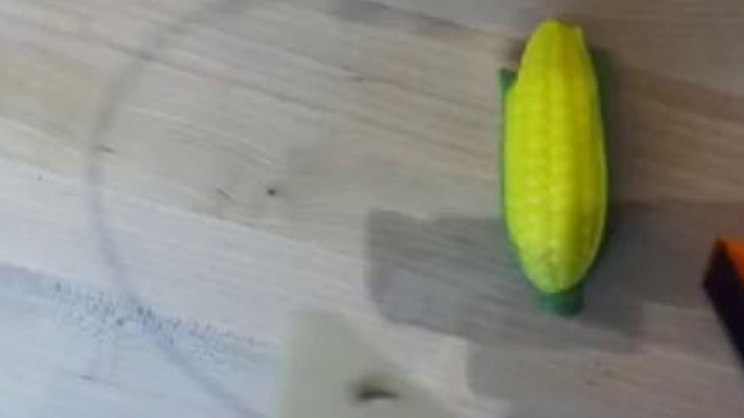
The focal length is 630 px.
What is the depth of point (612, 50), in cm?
20.7
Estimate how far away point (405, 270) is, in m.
0.239
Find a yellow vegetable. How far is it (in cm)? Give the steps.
Position in the image: (557, 164)
Edges: (555, 21), (555, 295)
Apparent size = 295 - 21 = 274 px
Physical size: about 8.6 cm
Depth = focal length * physical size / apparent size = 630 * 8.6 / 274 = 19.8 cm
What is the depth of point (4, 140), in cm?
25.1
